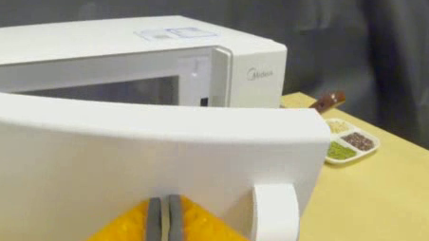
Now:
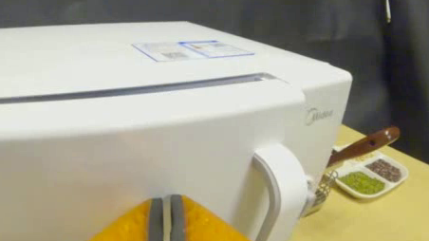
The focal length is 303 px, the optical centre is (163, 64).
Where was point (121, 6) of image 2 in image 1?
[127, 4]
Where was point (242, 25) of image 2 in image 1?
[231, 17]
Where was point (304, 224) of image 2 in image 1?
hidden
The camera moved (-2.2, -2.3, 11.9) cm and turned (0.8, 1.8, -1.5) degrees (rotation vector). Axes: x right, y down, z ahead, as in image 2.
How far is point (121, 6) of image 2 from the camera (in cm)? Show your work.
In image 1: (127, 4)
Lens distortion: too large to triangulate
Estimated depth ≈ 56.2 cm
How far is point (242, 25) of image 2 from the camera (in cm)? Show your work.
In image 1: (231, 17)
Lens distortion: too large to triangulate
Estimated depth ≈ 67.4 cm
